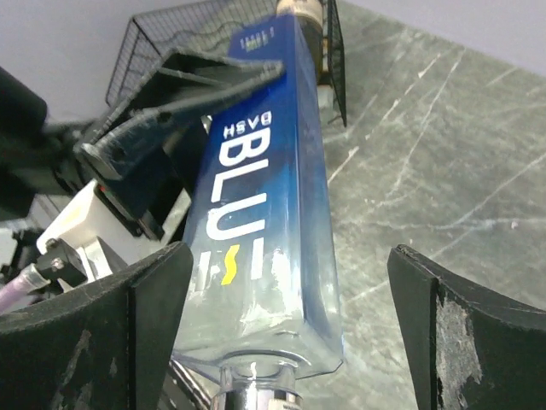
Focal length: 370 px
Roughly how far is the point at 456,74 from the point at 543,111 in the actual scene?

14.9 cm

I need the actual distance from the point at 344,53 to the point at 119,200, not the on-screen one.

60.6 cm

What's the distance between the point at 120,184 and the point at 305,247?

12.9 cm

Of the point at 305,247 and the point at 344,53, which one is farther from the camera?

the point at 344,53

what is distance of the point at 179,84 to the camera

23.7 cm

